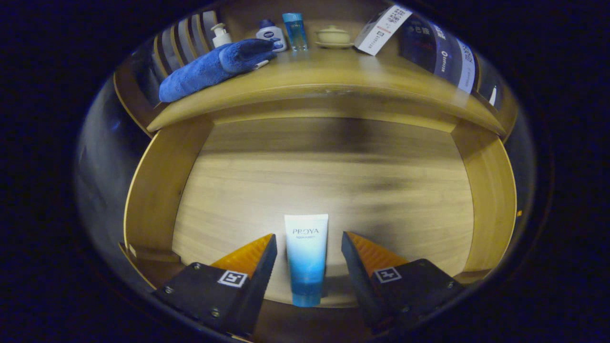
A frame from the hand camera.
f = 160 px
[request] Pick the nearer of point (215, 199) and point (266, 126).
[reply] point (215, 199)
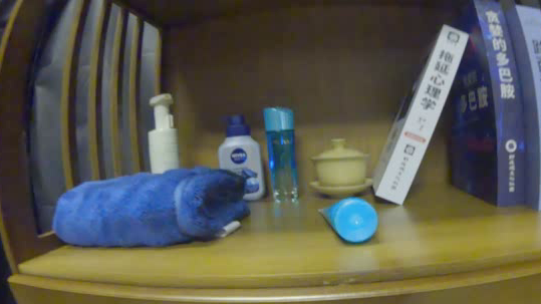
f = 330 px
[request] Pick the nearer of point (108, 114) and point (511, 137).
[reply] point (511, 137)
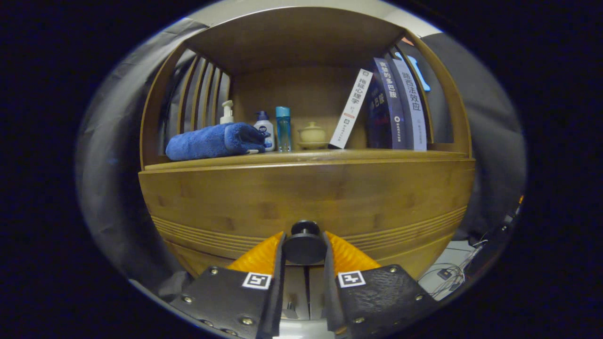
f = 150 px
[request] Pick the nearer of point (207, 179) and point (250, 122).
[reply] point (207, 179)
